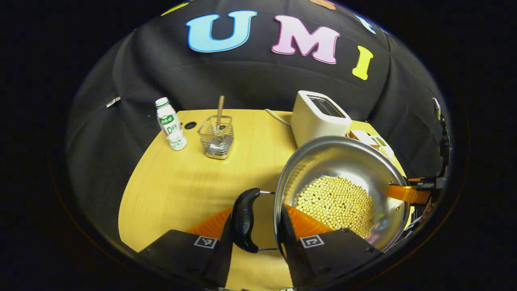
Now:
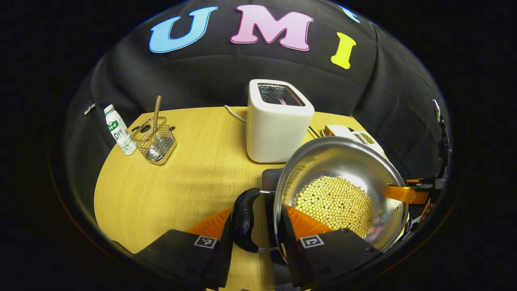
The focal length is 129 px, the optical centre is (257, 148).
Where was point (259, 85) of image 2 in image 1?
[308, 96]
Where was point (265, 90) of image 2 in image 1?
[313, 102]
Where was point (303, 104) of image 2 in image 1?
[342, 115]
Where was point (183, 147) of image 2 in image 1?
[241, 144]
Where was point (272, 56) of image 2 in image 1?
[306, 67]
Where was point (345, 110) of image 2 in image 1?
[362, 116]
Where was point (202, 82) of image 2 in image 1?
[244, 86]
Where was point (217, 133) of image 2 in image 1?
[268, 134]
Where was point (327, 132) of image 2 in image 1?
[352, 136]
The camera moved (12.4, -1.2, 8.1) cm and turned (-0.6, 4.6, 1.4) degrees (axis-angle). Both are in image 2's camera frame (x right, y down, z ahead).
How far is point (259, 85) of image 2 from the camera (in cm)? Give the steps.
In image 1: (308, 96)
Lens distortion: too large to triangulate
Depth by eye ~ 27.8 cm
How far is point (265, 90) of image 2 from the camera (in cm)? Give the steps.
In image 1: (313, 102)
Lens distortion: too large to triangulate
Depth by eye ~ 27.3 cm
